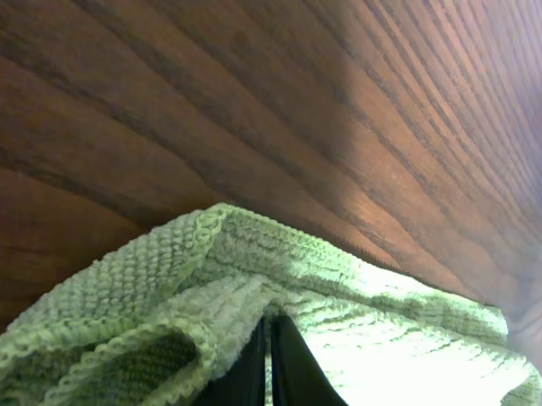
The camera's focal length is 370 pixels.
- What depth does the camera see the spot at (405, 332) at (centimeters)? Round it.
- Close to 14 centimeters.
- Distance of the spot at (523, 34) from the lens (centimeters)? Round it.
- I'd estimate 18 centimeters.
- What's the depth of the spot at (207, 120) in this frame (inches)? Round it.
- It's about 3 inches away.
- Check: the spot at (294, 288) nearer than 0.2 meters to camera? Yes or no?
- yes
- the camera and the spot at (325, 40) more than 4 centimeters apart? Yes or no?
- yes
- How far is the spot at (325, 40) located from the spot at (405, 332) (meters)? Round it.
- Close to 0.11 meters.
